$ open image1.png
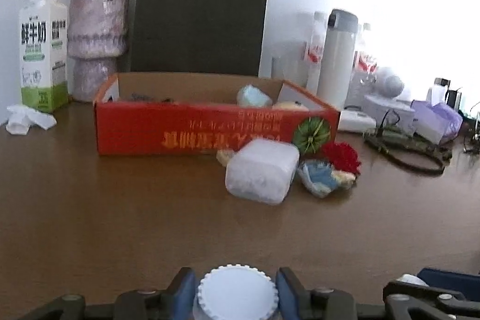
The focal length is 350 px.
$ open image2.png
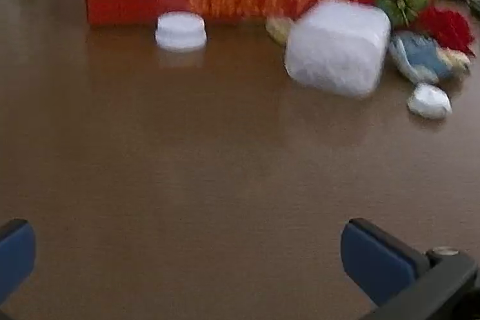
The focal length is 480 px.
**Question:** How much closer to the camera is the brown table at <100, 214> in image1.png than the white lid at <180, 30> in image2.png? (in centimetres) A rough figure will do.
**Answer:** 6

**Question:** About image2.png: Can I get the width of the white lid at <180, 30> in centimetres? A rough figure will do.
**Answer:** 4

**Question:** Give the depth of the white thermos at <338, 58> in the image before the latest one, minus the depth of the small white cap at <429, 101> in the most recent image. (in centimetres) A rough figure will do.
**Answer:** 34

